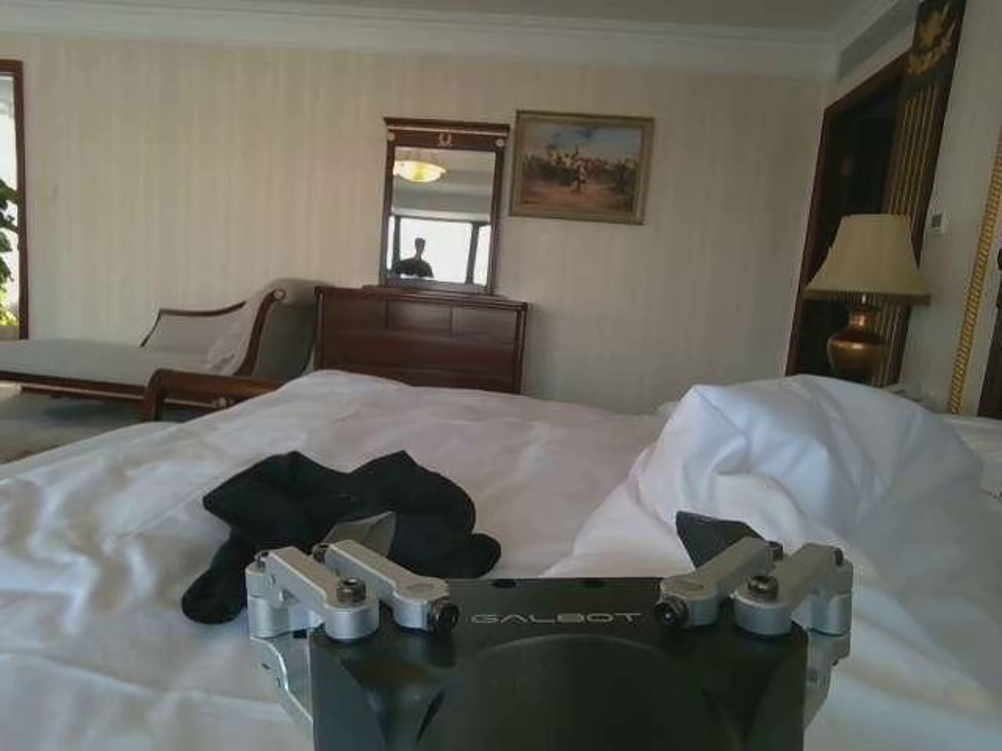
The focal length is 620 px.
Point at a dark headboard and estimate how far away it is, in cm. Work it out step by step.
Location: (446, 340)
Opposite edges: (318, 329), (523, 346)
Apparent size = √((523 − 318)² + (346 − 329)²) = 206 px
Actual size ≈ 109.3 cm
Distance from the camera = focal length × actual size / apparent size = 620 × 109.3 / 206 = 329.0 cm
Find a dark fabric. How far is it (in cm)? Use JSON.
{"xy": [284, 501], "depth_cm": 63.6}
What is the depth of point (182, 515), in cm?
69.2
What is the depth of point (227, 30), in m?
3.587
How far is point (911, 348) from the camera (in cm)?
236.2
